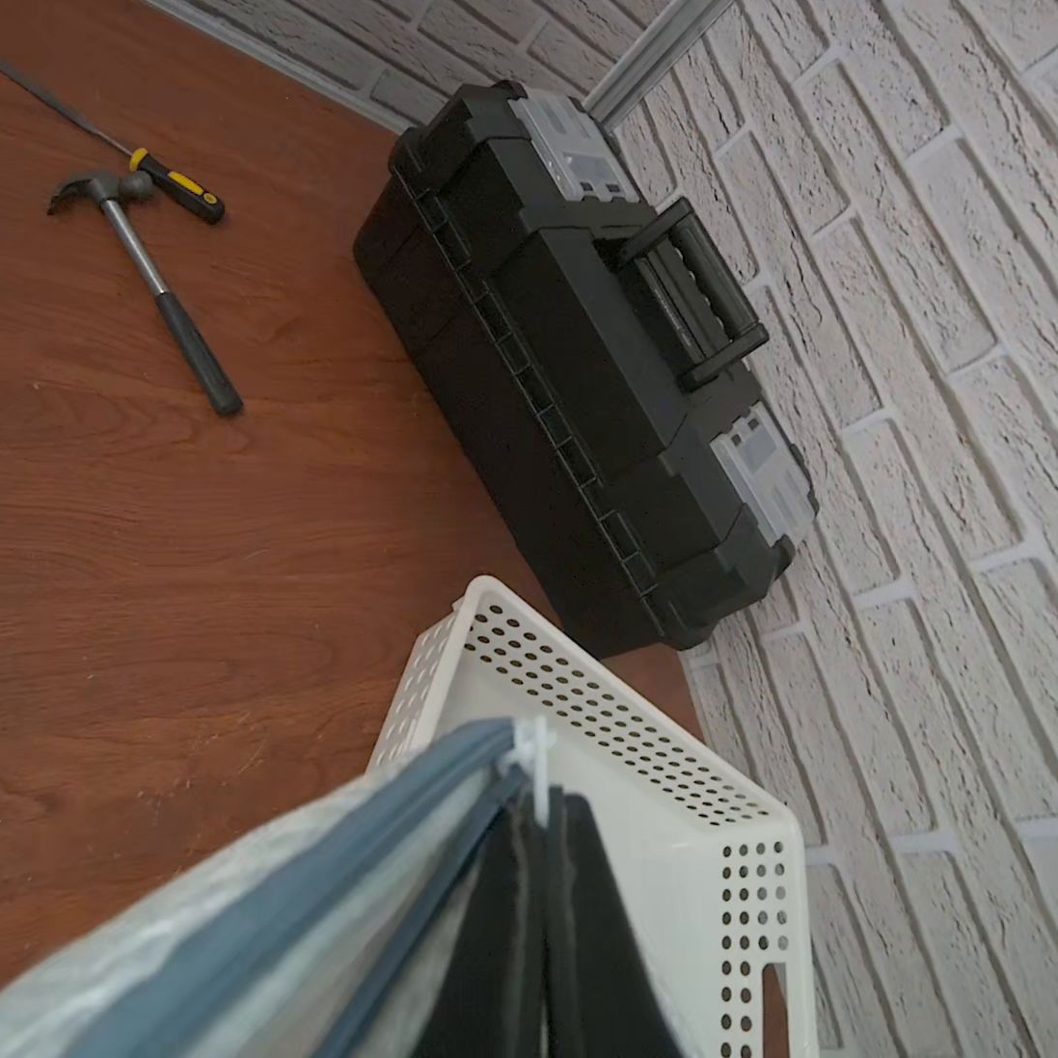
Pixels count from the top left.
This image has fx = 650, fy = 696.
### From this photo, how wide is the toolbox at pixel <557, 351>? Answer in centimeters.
Maybe 24.6 cm.

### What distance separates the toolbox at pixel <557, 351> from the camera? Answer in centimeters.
I'd estimate 46.9 cm.

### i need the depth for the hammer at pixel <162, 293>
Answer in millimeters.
404 mm, roughly.

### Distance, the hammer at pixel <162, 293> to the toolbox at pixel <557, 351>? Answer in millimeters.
256 mm or so.

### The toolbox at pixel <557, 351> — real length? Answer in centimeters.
39.1 cm, roughly.

